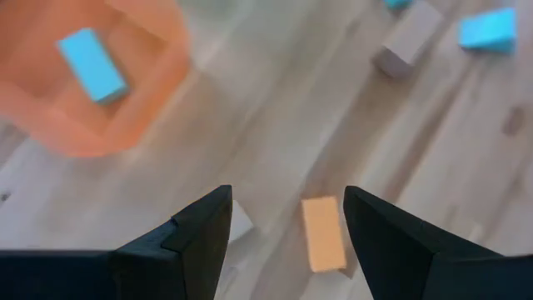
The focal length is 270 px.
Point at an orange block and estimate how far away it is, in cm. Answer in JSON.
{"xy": [321, 207], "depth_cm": 23.5}
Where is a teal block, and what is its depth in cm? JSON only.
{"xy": [101, 79], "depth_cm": 22.5}
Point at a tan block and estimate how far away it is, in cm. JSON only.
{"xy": [404, 47], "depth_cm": 23.8}
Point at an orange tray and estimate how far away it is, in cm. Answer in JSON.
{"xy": [82, 128], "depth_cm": 23.4}
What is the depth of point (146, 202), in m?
0.23
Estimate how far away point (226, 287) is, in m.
0.23
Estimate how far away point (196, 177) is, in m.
0.24
